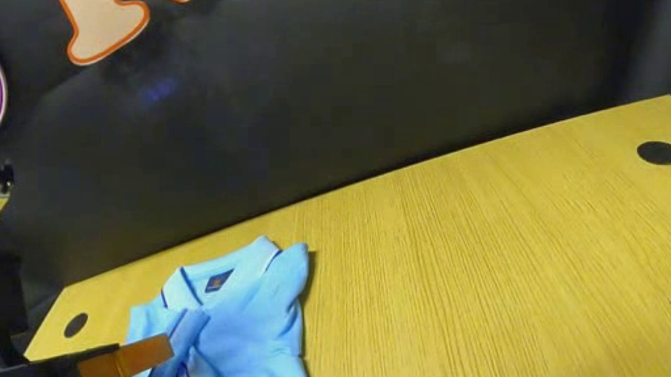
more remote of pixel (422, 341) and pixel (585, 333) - Pixel (422, 341)
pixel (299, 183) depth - 55.5 centimeters
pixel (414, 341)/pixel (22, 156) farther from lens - Pixel (22, 156)
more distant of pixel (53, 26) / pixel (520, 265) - Pixel (53, 26)
